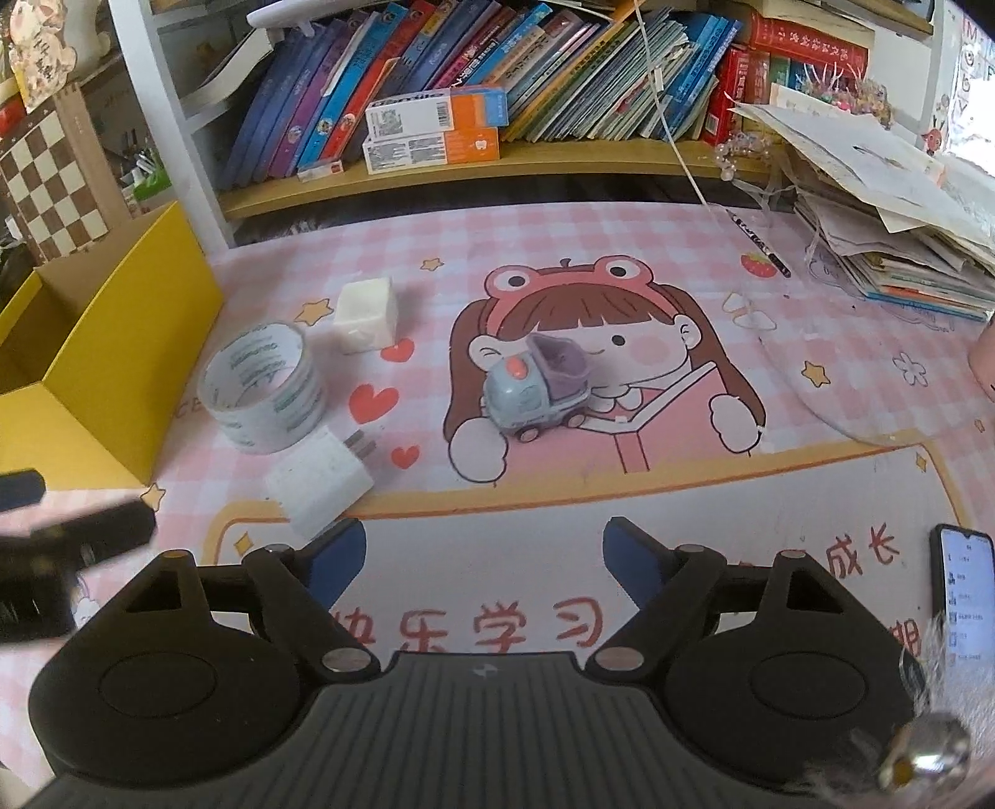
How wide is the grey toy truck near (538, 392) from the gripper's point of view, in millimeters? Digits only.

47

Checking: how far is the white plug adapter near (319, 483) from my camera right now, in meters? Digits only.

0.231

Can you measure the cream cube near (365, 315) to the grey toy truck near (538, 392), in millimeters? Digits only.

141

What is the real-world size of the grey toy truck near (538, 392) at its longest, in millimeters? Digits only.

67

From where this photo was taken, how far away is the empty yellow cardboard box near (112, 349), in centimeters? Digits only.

23.9

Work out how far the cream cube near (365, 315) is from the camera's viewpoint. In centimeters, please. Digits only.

31.1

